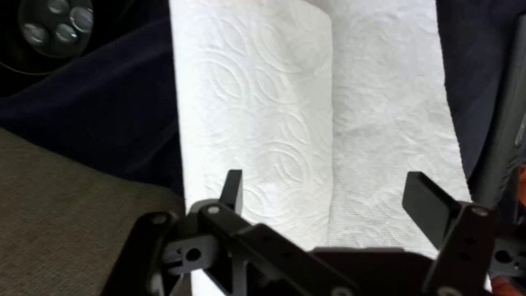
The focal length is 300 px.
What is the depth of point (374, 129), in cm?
24.0
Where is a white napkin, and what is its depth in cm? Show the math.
Pixel: (252, 44)
Edge pixels: (180, 124), (331, 123)
Size in pixels = √((331 − 180)² + (124 − 123)²) = 151 px
Actual size ≈ 11.2 cm
Distance from the camera = focal length × actual size ÷ size in pixels = 300 × 11.2 ÷ 151 = 22.3 cm
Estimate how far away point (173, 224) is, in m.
0.11
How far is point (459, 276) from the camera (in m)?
0.07
